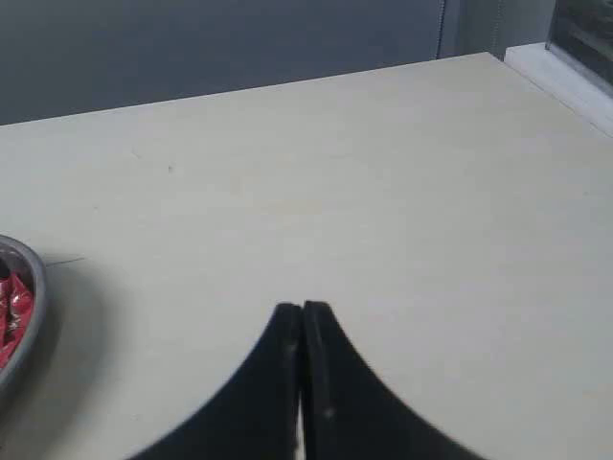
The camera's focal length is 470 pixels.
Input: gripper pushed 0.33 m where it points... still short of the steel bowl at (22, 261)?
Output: no
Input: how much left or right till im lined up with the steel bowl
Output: 0.210 m to the left
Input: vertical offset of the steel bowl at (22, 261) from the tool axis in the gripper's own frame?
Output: 0.090 m down
